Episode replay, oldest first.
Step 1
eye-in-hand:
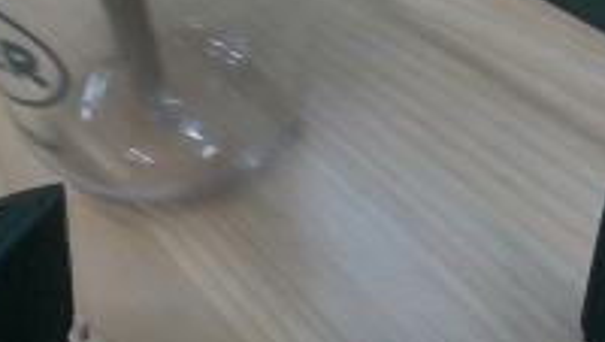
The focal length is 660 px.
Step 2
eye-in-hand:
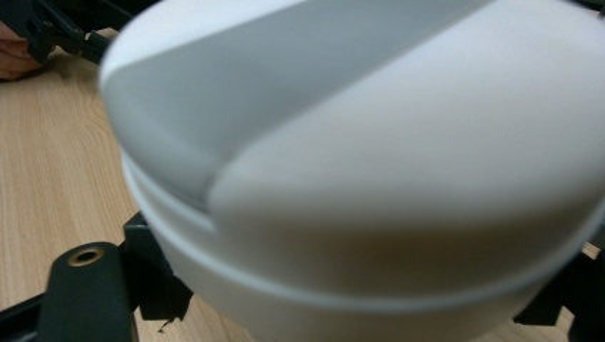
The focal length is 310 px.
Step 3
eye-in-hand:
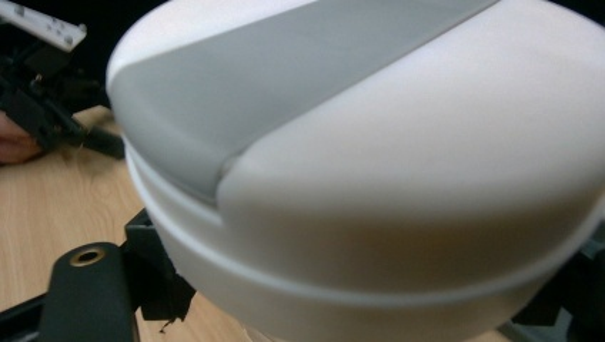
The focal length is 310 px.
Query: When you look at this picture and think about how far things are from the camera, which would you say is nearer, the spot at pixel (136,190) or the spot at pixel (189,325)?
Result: the spot at pixel (189,325)
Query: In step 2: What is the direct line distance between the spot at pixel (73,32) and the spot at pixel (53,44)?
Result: 2.0 cm
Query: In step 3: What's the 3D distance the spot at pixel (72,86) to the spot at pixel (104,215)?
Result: 16.1 cm
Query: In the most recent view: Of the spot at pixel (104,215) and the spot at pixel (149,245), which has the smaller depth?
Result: the spot at pixel (149,245)
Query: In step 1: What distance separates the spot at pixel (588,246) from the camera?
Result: 14.9 cm
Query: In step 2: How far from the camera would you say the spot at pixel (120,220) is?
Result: 17.1 cm
